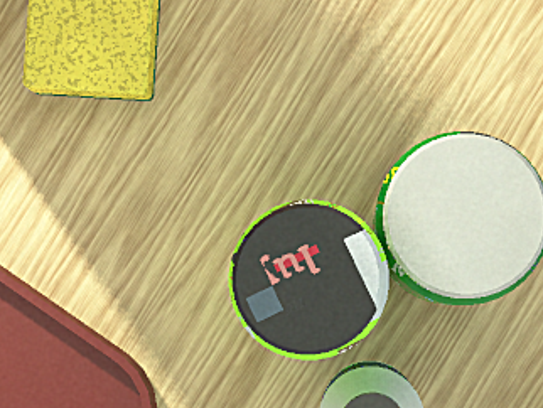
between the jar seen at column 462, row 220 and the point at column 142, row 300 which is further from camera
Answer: The point at column 142, row 300
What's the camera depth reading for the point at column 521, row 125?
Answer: 800 mm
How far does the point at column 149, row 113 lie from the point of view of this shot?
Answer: 810 mm
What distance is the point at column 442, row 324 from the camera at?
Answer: 795 mm
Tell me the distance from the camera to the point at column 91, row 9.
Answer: 785 mm
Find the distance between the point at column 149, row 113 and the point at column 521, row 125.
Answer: 197 mm
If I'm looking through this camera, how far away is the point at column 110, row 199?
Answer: 808 mm
